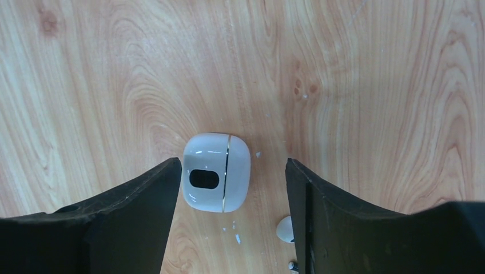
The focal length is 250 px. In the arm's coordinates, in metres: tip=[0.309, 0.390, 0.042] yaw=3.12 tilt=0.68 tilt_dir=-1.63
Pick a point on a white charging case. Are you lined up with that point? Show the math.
White charging case: pixel (216, 166)
Where the gripper would land, going straight down: (230, 163)
Gap right in the image ≈ -0.009 m
Gap up in the image ≈ -0.001 m
Image right, in the arm's axes = (cos(yaw), sin(yaw)) = (cos(3.12), sin(3.12)) = (-1.000, 0.022)
Image up, in the arm's axes = (-sin(yaw), cos(yaw)) = (-0.022, -1.000)
Move = gap right * image right + gap up * image up = -0.009 * (-1.000, 0.022) + (-0.001) * (-0.022, -1.000) = (0.009, 0.001) m
Target = tip + move = (0.309, 0.390) + (0.009, 0.001) = (0.318, 0.391) m
Distance to move = sqrt(0.009^2 + 0.001^2) = 0.009 m
Lined up (within 0.02 m)? 0.009 < 0.02, so yes
